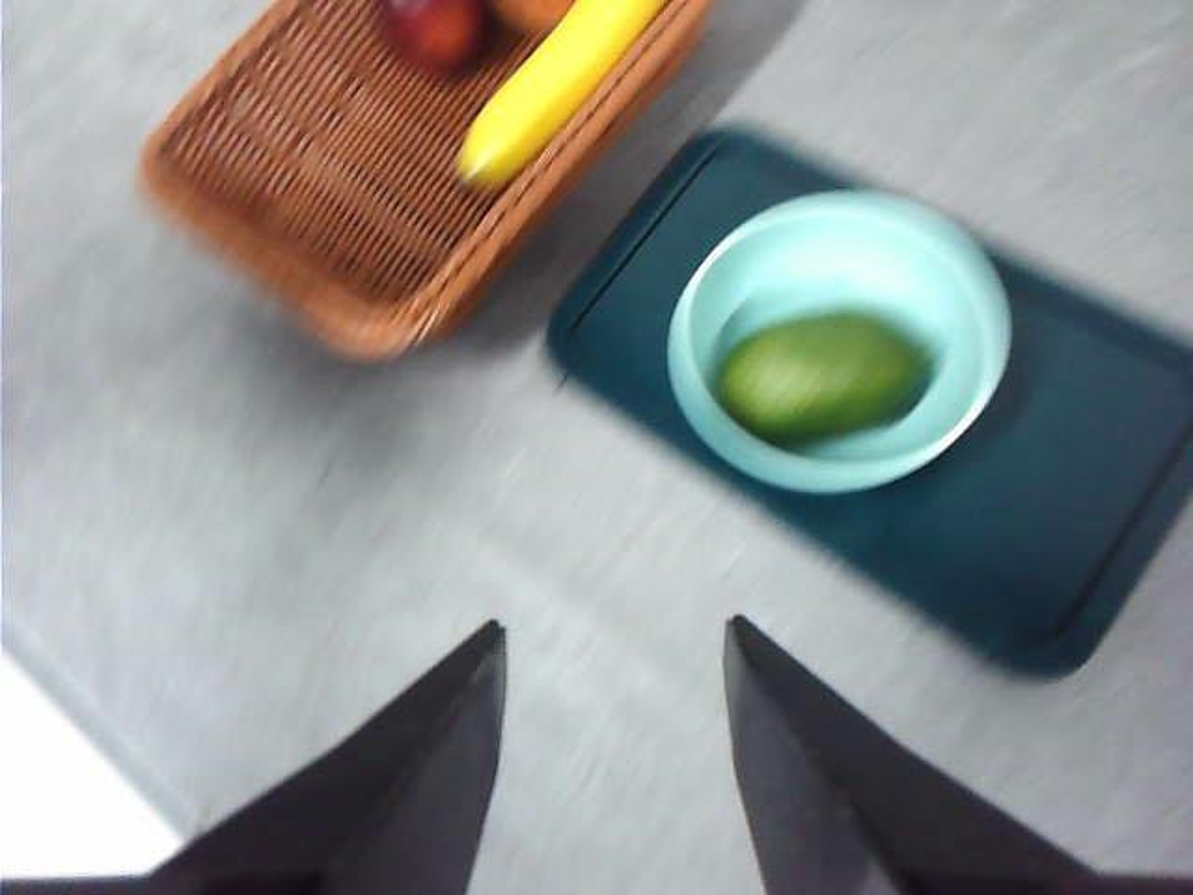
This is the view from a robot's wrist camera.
Width-wise, the avocado comes in at 48 millimeters.
The physical width of the pale green bowl comes out to 127 millimeters.
The longest visible dimension of the avocado is 77 millimeters.
The tray lies at roughly 338 millimeters from the camera.
